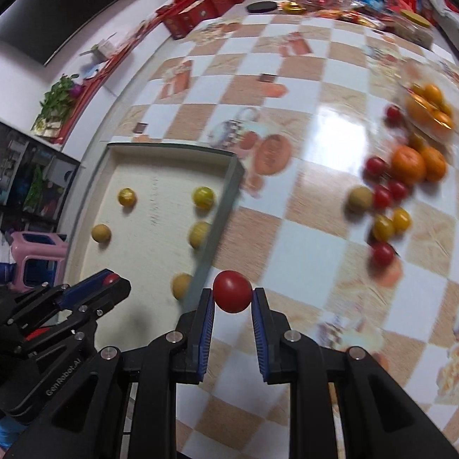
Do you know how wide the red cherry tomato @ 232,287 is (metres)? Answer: 0.021 metres
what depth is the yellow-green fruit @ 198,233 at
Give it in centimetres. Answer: Close to 19.4 centimetres.
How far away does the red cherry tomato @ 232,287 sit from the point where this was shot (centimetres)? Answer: About 10.9 centimetres from the camera.
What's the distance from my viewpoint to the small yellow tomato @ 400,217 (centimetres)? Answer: It's about 14.7 centimetres away.
